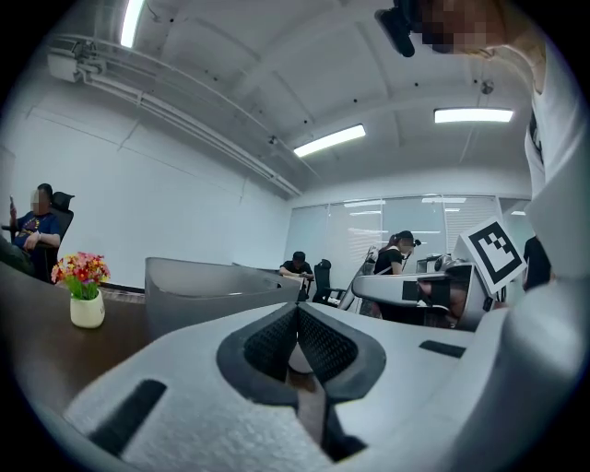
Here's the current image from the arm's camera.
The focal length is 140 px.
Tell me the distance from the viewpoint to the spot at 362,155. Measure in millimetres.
Its depth is about 2695 mm.
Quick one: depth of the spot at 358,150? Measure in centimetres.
The depth is 273.1 cm.
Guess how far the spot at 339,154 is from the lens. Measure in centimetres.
Looks like 301.3 cm.
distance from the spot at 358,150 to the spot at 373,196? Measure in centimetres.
It's about 125.1 cm.
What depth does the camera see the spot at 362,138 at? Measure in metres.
About 2.390 m.
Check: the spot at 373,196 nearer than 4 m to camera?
Yep
